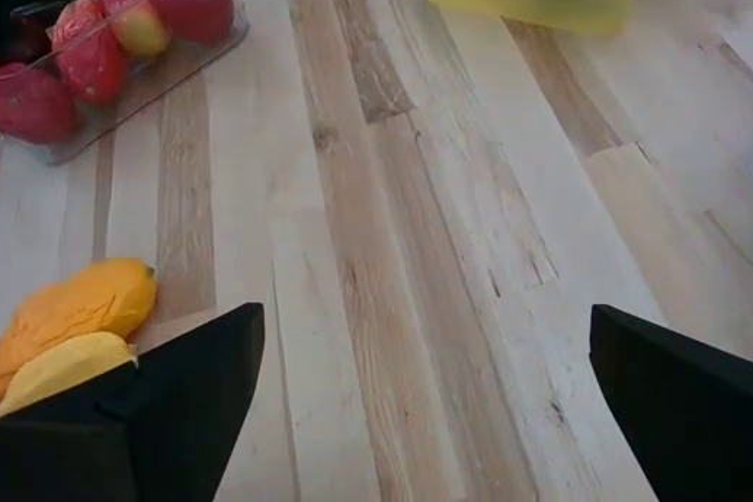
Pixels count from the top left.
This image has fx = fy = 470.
**Direction check: does moving the apple at 141,34 to the red fruit at 28,106 mean going left or right in the image?
[A] right
[B] left**
[B]

**From the apple at 141,34, is the yellow-green fruit at 89,354 down or up in the frame?
[A] down
[B] up**
[A]

**Depth check: is the yellow-green fruit at 89,354 closer to or farther from the camera than the apple at 141,34 is? Select closer or farther.
[A] farther
[B] closer**
[B]

**Which way does the red fruit at 28,106 have to go in the picture to reach the yellow-green fruit at 89,354? Up or down?
[A] up
[B] down**
[B]

**Relative to the yellow-green fruit at 89,354, is the gripper positioned on the left or the right in this image?
[A] right
[B] left**
[A]

**Quick check: if the gripper pushes 100 mm straight ahead, do the fingertips go beyond the red fruit at 28,106?
[A] Yes
[B] No**
[B]

